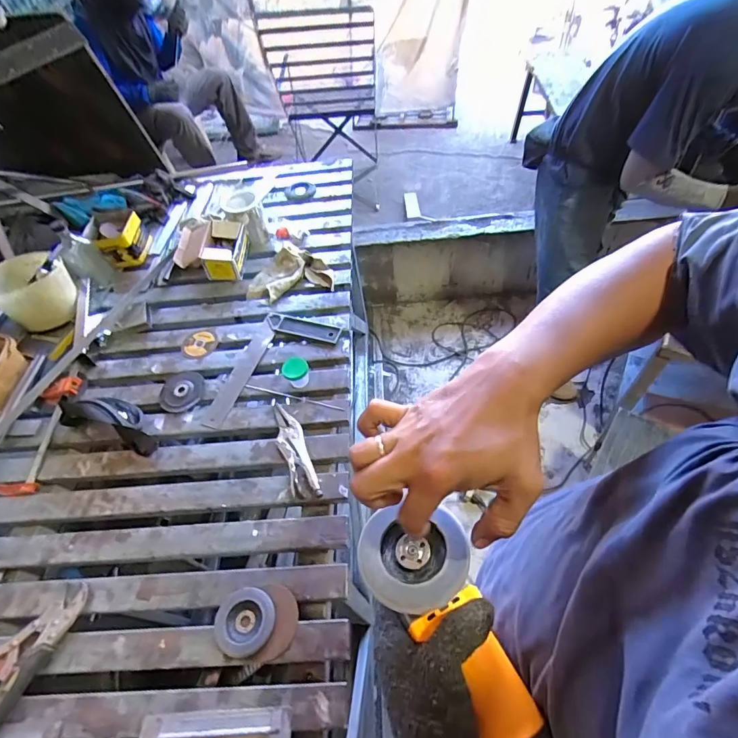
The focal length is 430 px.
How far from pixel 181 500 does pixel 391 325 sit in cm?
148.5

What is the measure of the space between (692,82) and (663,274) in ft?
2.670

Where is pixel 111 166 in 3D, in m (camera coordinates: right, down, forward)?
(-0.803, -0.634, 1.380)

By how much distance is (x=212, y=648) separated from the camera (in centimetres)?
62.0

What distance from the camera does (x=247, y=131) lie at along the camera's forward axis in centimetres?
245.9

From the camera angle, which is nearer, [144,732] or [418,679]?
[418,679]

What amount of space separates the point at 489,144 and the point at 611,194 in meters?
1.379

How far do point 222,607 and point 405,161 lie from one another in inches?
94.15

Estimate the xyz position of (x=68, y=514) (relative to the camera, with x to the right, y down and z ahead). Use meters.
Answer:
(-0.527, 0.257, 0.762)

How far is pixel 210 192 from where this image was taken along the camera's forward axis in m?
1.313

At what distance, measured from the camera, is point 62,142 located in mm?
1291

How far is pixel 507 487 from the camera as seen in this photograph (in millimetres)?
305

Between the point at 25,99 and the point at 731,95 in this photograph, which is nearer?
the point at 731,95

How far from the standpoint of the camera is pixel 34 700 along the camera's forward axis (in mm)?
604

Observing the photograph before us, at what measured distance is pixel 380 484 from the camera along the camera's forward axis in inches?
12.92

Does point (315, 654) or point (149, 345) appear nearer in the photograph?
point (315, 654)

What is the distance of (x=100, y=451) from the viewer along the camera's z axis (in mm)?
850

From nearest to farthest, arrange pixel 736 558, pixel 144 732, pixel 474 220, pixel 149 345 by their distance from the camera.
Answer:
pixel 736 558 → pixel 144 732 → pixel 149 345 → pixel 474 220

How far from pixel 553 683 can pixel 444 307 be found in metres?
1.866

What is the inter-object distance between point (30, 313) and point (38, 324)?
0.105 ft

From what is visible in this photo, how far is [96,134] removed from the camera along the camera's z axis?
1.263 m

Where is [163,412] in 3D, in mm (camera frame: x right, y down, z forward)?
(-413, 89, 872)

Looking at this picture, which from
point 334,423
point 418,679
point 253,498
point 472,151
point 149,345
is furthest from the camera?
point 472,151
